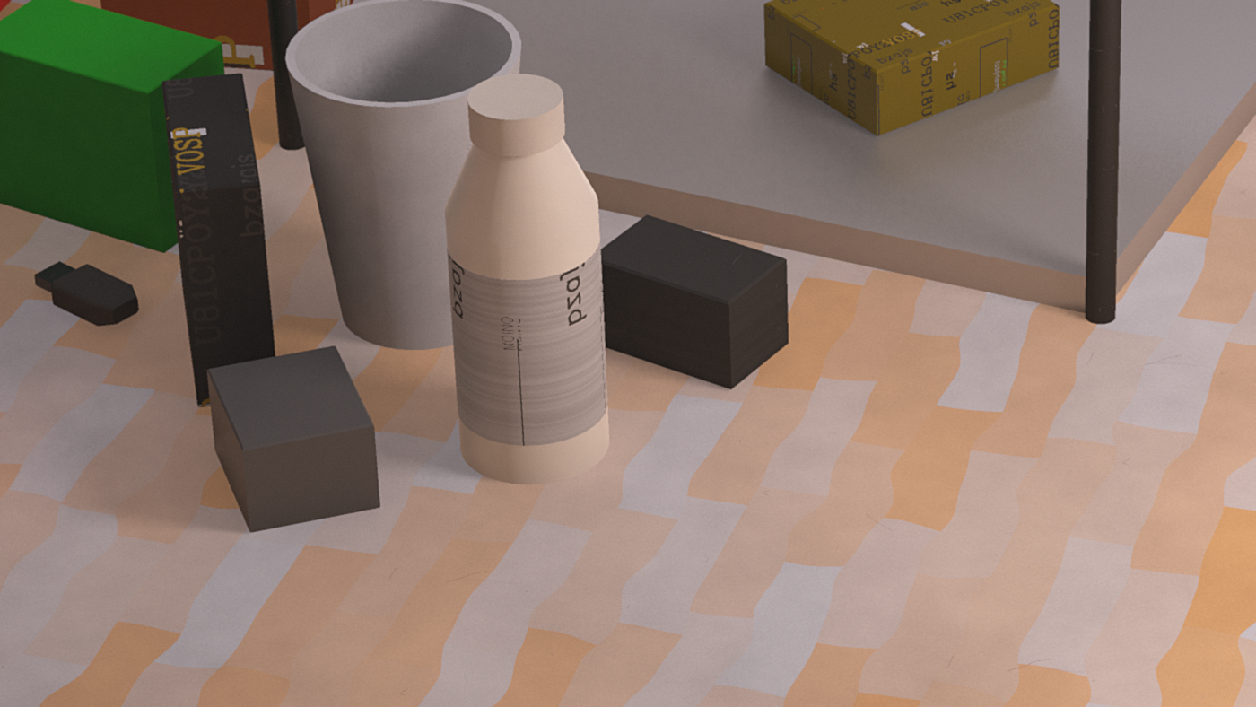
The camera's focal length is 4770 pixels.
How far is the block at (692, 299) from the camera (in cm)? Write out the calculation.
Physical span ≈ 4.7 cm
Endpoints: (671, 368), (713, 236)
Span in the image = √((713 - 671)² + (368 - 236)²) = 139 px
Distance from the camera = focal length × physical span / span in the image = 4770 × 4.7 / 139 = 161.3 cm
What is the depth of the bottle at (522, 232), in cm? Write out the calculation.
Physical span ≈ 13.5 cm
Endpoints: (514, 75), (536, 483)
Span in the image = √((536 - 514)² + (483 - 75)²) = 409 px
Distance from the camera = focal length × physical span / span in the image = 4770 × 13.5 / 409 = 157.4 cm
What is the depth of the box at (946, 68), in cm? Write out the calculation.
Physical span ≈ 10.5 cm
Endpoints: (769, 68), (1058, 68)
Span in the image = 1058 - 769 = 289 px
Distance from the camera = focal length × physical span / span in the image = 4770 × 10.5 / 289 = 173.3 cm
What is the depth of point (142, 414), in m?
1.583
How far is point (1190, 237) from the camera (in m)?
1.656
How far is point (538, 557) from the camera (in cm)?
150.2
